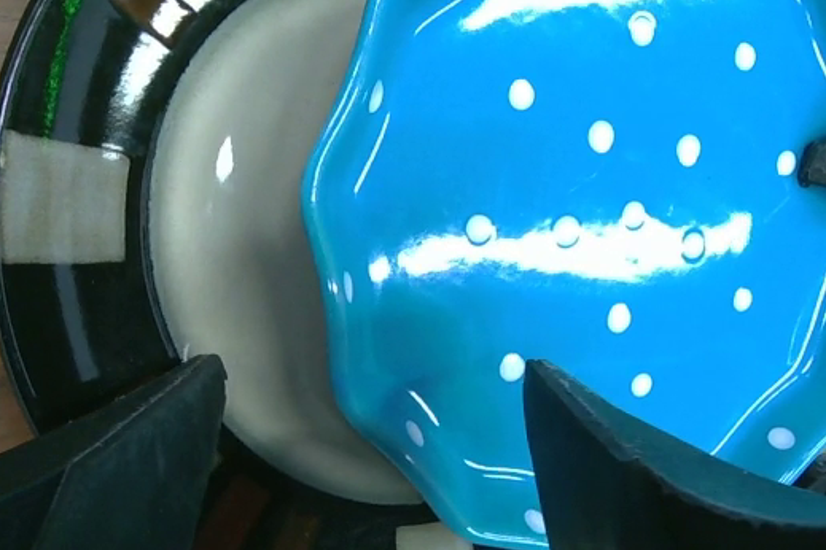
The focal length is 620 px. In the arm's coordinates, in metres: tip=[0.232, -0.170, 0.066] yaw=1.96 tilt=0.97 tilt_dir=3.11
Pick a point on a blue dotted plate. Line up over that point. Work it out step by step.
Blue dotted plate: pixel (599, 69)
Going straight down, the gripper lands at: (363, 368)
Gap right in the picture ~ 0.067 m
Gap up in the picture ~ 0.082 m
Picture right, in the arm's axes = (cos(yaw), sin(yaw)) = (cos(1.96), sin(1.96)) = (-0.379, 0.925)
Picture up, in the arm's axes = (-sin(yaw), cos(yaw)) = (-0.925, -0.379)
Move = gap right * picture right + gap up * picture up = 0.067 * (-0.379, 0.925) + 0.082 * (-0.925, -0.379) = (-0.101, 0.031) m
New position = tip + move = (0.232, -0.170) + (-0.101, 0.031) = (0.131, -0.139) m
Length of the move = sqrt((-0.101)**2 + 0.031**2) = 0.106 m
Lined up to begin with (within 0.02 m)? 0.106 >= 0.02, so no
